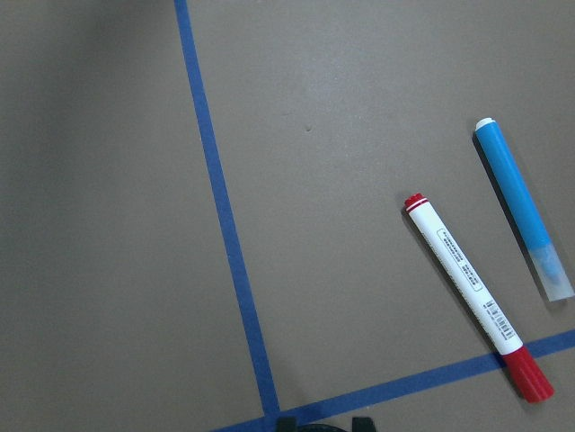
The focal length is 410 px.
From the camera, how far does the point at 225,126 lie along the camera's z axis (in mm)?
310

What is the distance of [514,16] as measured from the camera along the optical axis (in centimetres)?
34.0

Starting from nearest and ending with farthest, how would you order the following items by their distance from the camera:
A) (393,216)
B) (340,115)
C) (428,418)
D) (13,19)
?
(428,418), (393,216), (340,115), (13,19)

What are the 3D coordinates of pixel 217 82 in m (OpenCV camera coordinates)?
(-0.054, -0.102, 0.322)

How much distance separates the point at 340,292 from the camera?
0.892 ft

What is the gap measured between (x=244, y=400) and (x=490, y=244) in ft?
0.625

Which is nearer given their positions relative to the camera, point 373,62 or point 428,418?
point 428,418

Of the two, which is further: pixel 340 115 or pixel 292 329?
pixel 340 115

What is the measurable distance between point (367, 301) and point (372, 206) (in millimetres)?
65

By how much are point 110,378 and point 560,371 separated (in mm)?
279

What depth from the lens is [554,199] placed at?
0.956ft

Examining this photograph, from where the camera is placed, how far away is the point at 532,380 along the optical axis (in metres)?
0.246

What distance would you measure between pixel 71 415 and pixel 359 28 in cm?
34.3

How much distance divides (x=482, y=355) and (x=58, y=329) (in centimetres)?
26.9

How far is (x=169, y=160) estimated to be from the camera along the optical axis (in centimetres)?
30.1

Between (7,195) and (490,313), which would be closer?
(490,313)

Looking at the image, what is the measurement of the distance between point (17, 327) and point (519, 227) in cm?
33.7

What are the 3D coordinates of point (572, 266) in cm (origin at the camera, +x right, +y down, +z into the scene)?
(19.1, 3.5, 27.7)

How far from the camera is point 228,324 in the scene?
0.266m

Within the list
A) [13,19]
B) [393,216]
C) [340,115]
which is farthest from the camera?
[13,19]

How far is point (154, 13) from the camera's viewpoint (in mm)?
342

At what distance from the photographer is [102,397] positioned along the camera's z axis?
25.3 cm

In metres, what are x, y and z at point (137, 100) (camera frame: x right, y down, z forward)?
(-0.115, -0.087, 0.317)
